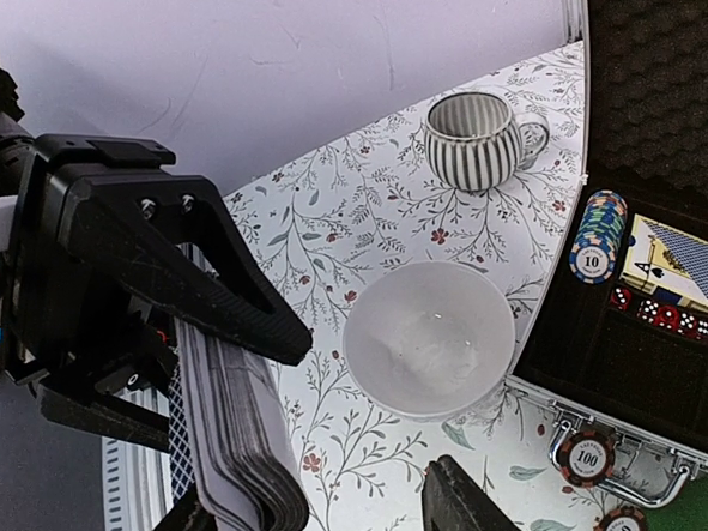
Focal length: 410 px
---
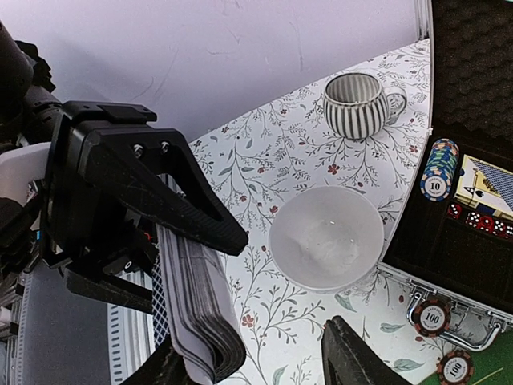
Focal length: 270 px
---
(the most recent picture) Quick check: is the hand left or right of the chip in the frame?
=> Left.
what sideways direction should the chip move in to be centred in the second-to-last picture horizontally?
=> Left.
